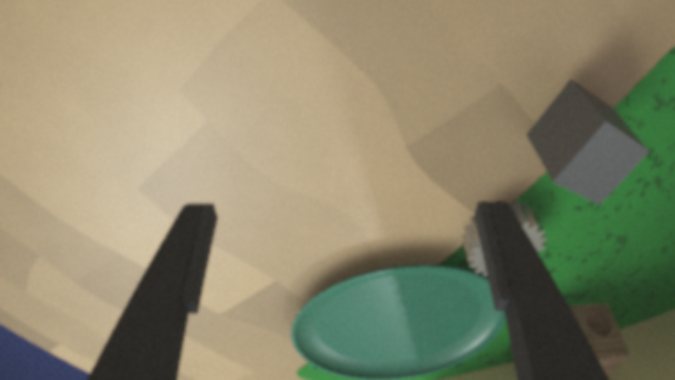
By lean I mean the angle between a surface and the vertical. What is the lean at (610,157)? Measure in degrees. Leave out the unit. 90
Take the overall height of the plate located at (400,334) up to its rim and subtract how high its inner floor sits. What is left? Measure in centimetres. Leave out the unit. 0.8
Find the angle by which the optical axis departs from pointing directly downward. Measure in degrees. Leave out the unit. 42
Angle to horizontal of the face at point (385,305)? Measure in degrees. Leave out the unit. 0
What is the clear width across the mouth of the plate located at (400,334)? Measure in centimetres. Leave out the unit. 14.0
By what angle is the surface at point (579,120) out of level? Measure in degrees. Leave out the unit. 90
